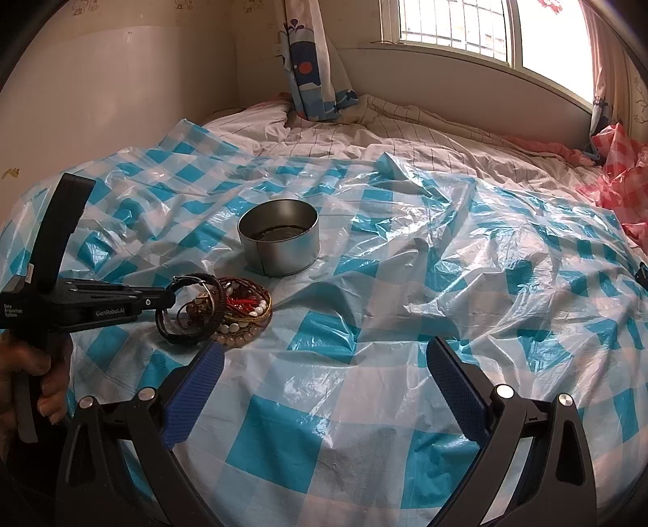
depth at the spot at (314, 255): 302 mm
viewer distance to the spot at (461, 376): 77 mm
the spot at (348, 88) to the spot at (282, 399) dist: 1142 mm
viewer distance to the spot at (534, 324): 185 mm
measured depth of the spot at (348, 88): 864 mm
